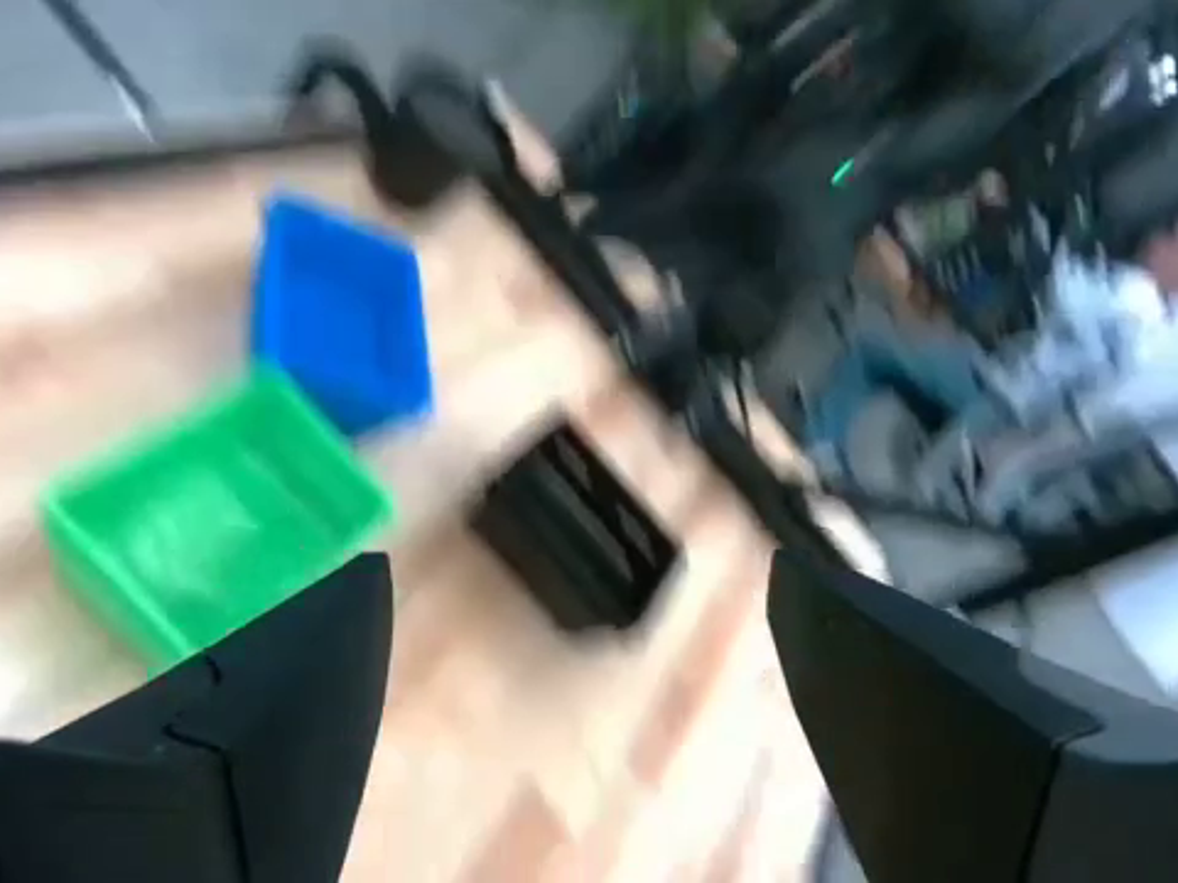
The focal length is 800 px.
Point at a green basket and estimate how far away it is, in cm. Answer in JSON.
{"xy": [197, 526], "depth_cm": 45.8}
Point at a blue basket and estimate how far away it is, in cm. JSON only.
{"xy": [339, 302], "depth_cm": 61.0}
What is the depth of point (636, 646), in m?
0.643
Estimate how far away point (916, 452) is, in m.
2.511
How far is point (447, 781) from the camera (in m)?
0.476
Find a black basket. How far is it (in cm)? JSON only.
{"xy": [563, 523], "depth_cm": 56.5}
